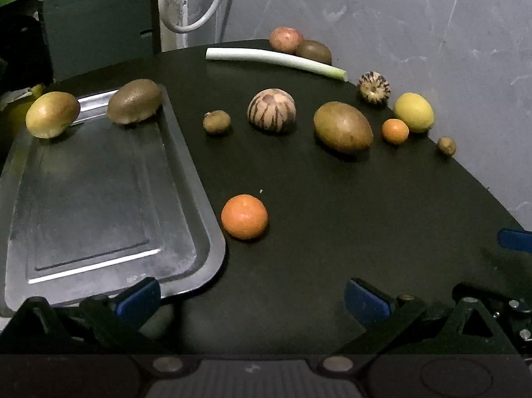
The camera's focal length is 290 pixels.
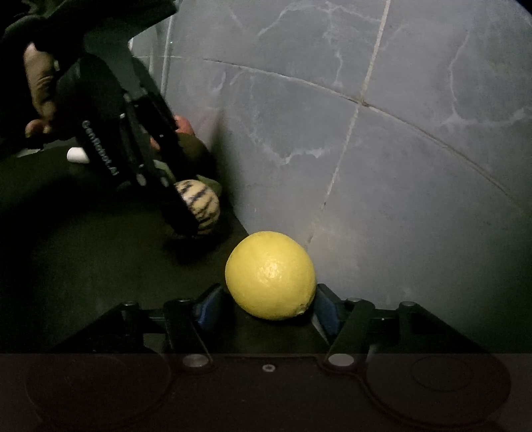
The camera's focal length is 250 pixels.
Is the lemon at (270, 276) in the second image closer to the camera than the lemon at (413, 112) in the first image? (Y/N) Y.
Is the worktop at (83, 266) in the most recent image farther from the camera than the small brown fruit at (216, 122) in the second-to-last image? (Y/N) N.
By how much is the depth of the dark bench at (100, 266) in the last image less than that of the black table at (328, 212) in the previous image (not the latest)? 88 mm.
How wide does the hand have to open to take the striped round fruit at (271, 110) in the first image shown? 52 mm.
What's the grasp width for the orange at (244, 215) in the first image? 35 mm.
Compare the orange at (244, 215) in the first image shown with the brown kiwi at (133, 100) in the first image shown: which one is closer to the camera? The orange.
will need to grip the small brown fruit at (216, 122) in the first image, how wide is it 31 mm.
